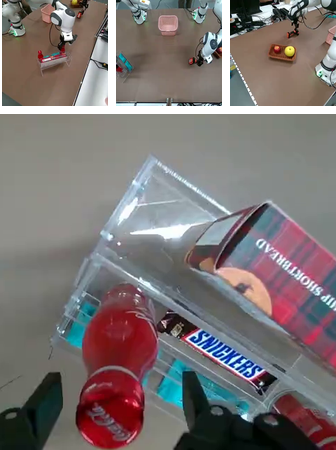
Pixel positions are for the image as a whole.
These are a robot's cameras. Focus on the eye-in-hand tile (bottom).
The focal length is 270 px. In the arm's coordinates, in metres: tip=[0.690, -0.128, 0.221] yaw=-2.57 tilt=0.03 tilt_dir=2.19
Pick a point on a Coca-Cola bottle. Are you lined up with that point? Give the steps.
Coca-Cola bottle: pixel (115, 362)
Going straight down, the gripper lands at: (124, 378)
Error right in the image ~ -0.002 m
Error up in the image ~ 0.019 m
Image right, in the arm's axes = (cos(yaw), sin(yaw)) = (cos(-2.57), sin(-2.57)) = (-0.841, -0.541)
Image up, in the arm's axes = (-sin(yaw), cos(yaw)) = (0.541, -0.841)
Move = error right * image right + error up * image up = -0.002 * (-0.841, -0.541) + 0.019 * (0.541, -0.841) = (0.012, -0.015) m
Target = tip + move = (0.690, -0.128) + (0.012, -0.015) = (0.702, -0.143) m
Length of the move = sqrt(0.012**2 + (-0.015)**2) = 0.019 m
Lined up (within 0.02 m)? 0.019 < 0.02, so yes
